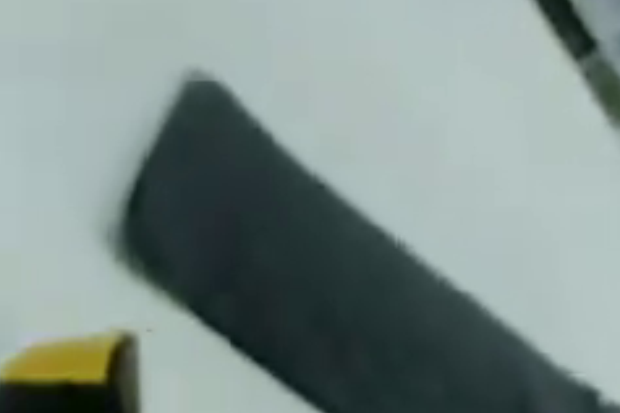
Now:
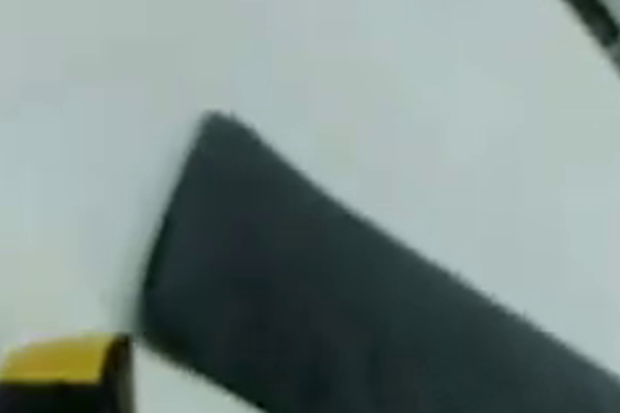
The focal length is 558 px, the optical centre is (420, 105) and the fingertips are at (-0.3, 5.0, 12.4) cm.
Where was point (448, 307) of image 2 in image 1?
[396, 275]
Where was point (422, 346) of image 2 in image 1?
[368, 305]
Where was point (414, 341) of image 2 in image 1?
[362, 299]
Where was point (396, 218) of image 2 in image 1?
[360, 192]
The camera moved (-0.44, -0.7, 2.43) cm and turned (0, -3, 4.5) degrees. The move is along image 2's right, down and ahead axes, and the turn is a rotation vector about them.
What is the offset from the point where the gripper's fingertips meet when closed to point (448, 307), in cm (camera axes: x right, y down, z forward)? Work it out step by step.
In image 1: (396, 275)
Lens distortion: too large to triangulate
Depth ≈ 21.4 cm
Right of the camera ≈ 1.2 cm
Down from the camera ≈ 8.1 cm
From the fingertips = (right, down, depth) - fingertips = (1.2, 8.1, 21.4) - (-0.3, 5.0, 12.4) = (1.5, 3.1, 9.0) cm
Is that point where the fingertips would close? no
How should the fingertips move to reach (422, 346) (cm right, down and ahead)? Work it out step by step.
In image 1: (368, 305)
Lens distortion: too large to triangulate
Depth ≈ 18.9 cm
Right of the camera ≈ 0.1 cm
Down from the camera ≈ 8.8 cm
From the fingertips = (right, down, depth) - fingertips = (0.1, 8.8, 18.9) - (-0.3, 5.0, 12.4) = (0.4, 3.8, 6.5) cm
Is that point where the fingertips would close? no
